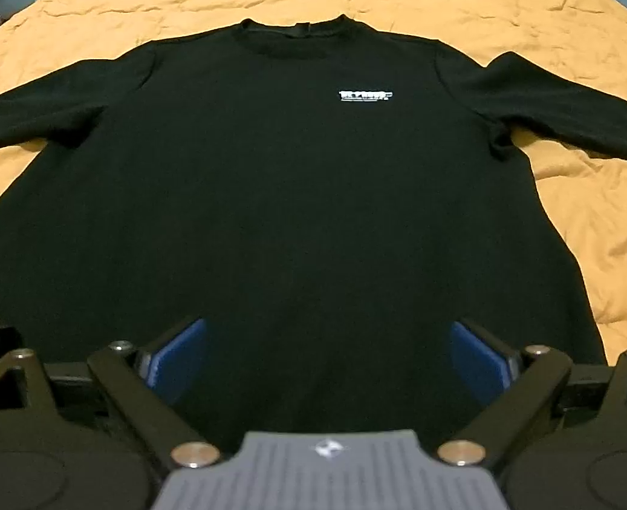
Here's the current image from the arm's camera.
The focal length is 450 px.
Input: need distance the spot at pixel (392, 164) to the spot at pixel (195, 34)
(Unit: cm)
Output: Around 44.8 centimetres.
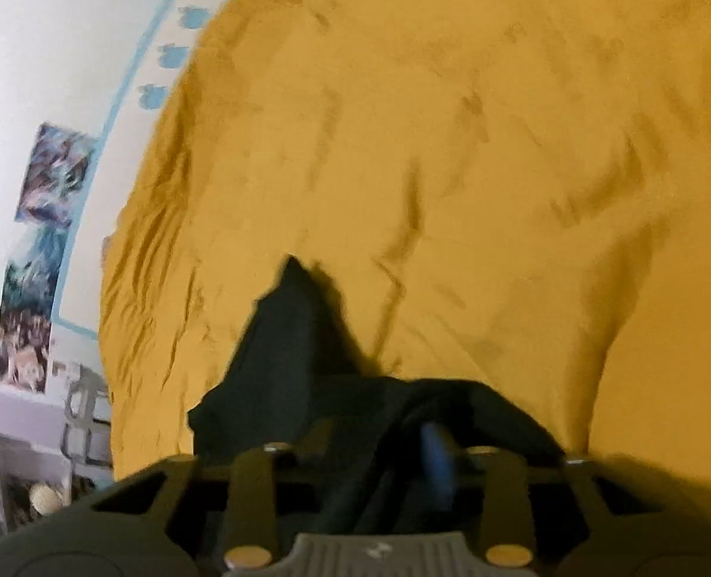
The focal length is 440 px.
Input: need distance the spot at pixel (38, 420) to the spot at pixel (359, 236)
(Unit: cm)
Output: Around 241.2 centimetres.
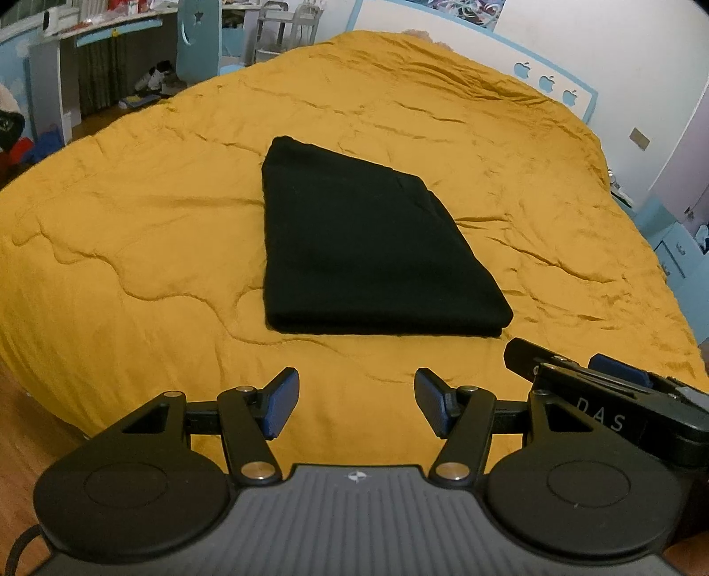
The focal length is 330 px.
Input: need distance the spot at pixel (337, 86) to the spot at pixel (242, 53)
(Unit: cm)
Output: Around 101.2 centimetres.
